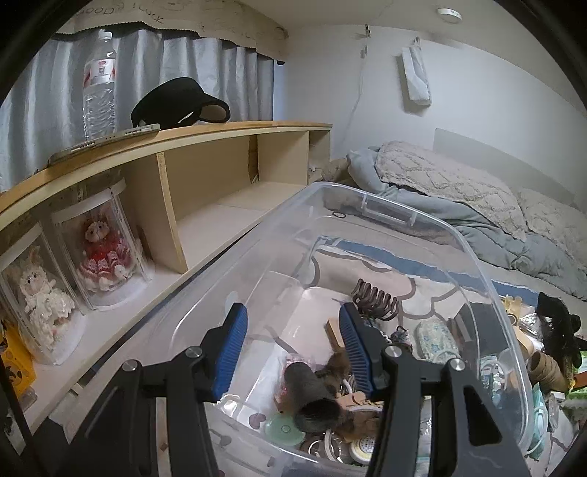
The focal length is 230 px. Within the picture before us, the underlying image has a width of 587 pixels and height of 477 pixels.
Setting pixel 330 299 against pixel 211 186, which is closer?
pixel 330 299

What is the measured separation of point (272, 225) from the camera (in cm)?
20.8

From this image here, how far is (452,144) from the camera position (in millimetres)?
830

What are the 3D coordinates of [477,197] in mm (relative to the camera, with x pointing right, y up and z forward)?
(665, 194, 588)

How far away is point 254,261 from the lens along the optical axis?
0.186 m

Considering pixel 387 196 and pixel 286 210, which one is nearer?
pixel 286 210

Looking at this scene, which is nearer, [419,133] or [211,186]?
[211,186]

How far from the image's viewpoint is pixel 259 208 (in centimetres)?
72.6

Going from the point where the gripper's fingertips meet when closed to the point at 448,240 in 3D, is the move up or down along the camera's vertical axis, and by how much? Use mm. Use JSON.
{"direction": "up", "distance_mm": 52}

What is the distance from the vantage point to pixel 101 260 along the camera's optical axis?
0.323 meters

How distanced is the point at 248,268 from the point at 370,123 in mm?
1137

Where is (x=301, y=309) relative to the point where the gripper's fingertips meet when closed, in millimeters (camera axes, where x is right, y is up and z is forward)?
(18, -67, 262)

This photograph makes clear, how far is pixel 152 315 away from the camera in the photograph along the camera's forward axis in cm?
35.7

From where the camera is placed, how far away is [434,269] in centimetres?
50.7

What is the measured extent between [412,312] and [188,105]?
1.929ft

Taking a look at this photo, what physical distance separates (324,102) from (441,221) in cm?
102.2

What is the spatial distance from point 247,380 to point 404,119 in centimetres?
122.1

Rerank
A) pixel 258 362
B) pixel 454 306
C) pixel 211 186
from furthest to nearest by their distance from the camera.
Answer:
pixel 211 186, pixel 454 306, pixel 258 362

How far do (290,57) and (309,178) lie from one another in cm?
77.4

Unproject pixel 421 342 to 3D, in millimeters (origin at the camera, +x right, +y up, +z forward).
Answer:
(229, -160, 327)

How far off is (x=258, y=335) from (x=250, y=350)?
2.9 cm

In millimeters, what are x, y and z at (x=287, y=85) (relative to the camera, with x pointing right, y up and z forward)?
(-23, 943, 1027)

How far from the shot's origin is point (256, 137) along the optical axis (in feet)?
3.000

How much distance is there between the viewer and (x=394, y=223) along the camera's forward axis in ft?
1.174

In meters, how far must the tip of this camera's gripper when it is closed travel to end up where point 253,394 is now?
0.198

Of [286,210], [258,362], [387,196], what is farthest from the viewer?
[387,196]

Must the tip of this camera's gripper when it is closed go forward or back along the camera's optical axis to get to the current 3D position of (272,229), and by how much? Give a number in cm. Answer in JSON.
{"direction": "forward", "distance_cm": 7.8}
